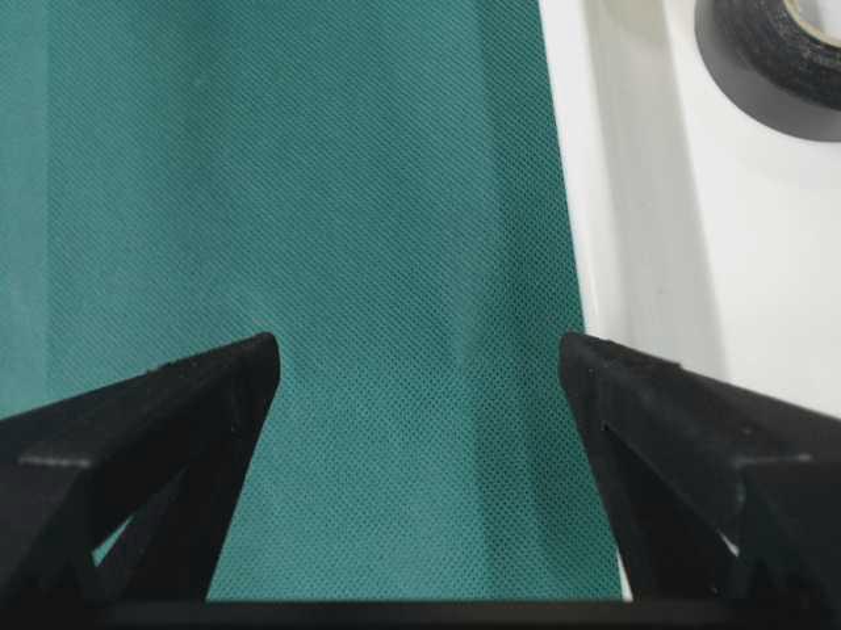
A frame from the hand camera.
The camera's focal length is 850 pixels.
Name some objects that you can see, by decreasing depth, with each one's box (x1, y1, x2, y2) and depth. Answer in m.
white plastic tray: [541, 0, 841, 416], 0.227 m
black tape roll: [695, 0, 841, 140], 0.216 m

